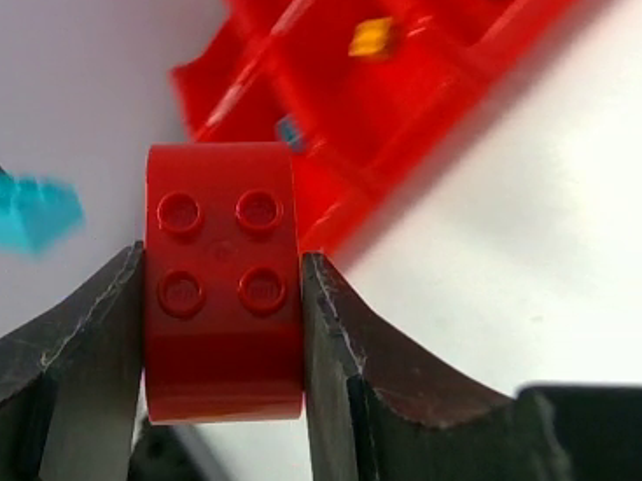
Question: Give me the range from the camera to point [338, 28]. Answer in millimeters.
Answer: 615

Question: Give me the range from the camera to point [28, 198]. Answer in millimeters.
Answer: 287

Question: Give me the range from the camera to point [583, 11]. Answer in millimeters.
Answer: 486

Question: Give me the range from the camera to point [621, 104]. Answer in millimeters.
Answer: 455

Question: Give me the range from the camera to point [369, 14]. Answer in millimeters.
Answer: 613

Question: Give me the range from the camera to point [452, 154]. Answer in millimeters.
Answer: 545

